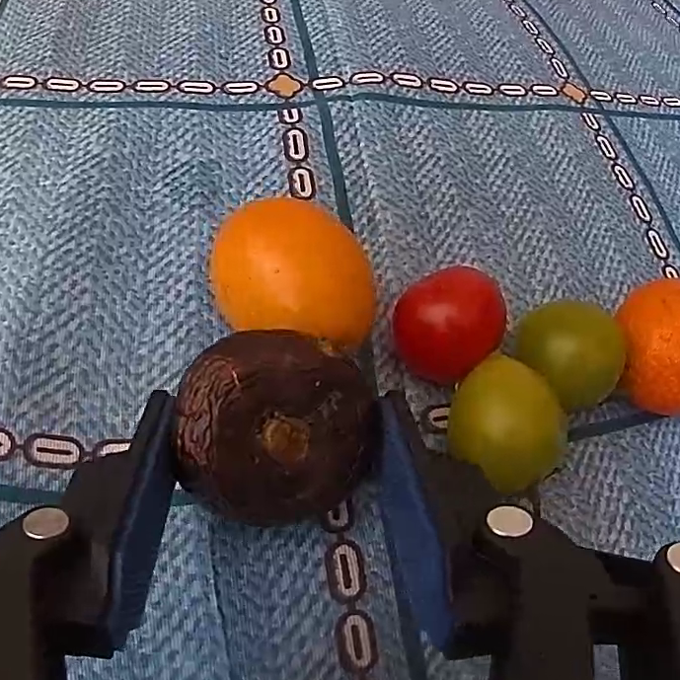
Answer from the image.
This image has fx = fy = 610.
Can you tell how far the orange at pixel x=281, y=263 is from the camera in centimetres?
13.1
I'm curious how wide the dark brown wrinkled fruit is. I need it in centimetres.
3.7
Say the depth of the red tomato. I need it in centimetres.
13.4
